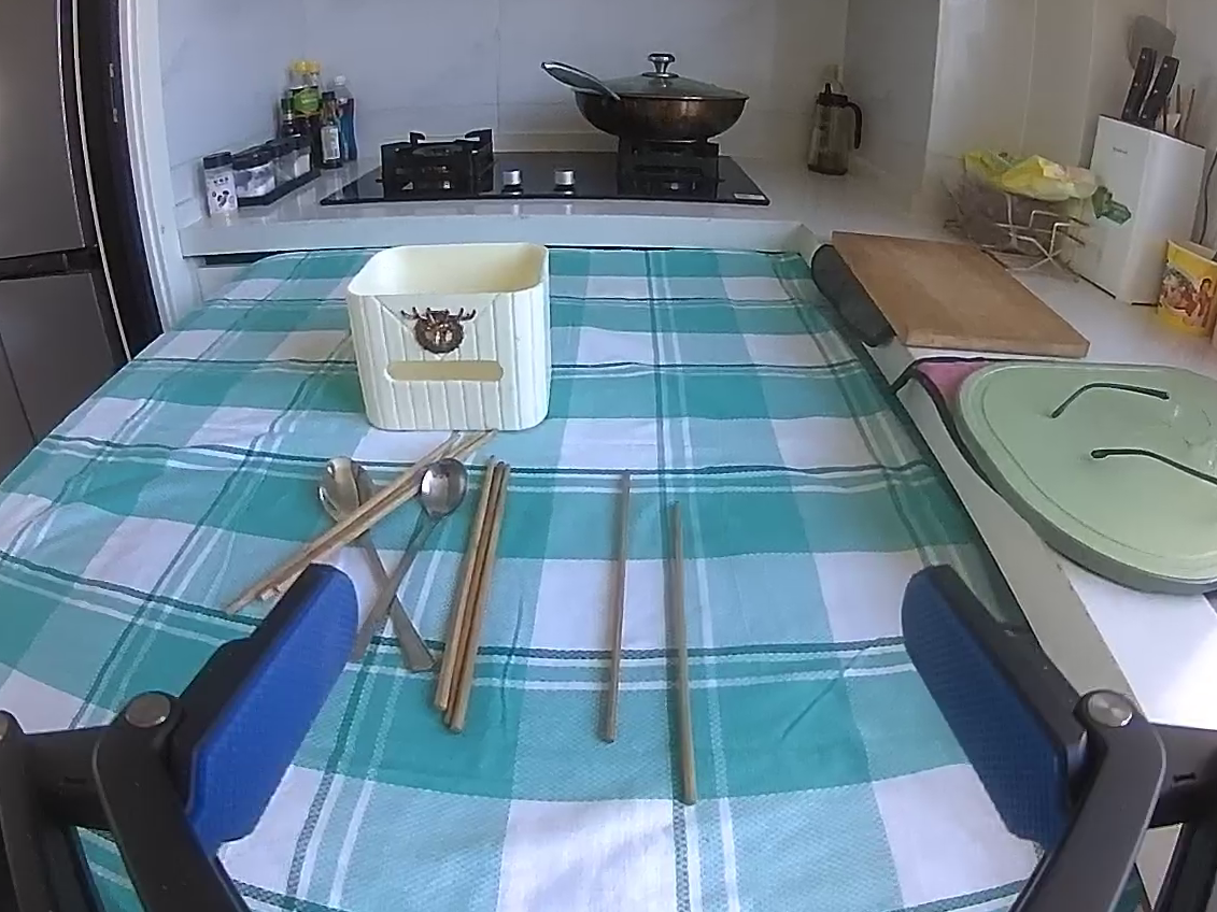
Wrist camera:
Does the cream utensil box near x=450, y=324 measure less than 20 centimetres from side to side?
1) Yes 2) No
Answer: 1)
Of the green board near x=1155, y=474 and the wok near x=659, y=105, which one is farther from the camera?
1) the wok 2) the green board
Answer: 1)
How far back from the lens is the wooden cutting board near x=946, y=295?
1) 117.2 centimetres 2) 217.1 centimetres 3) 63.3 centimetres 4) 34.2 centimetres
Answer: 3)
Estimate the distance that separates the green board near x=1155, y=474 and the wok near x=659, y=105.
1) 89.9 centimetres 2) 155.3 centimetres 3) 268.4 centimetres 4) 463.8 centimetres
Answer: 1)
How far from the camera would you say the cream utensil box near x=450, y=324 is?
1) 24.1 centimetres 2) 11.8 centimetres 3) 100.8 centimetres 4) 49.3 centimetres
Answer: 4)
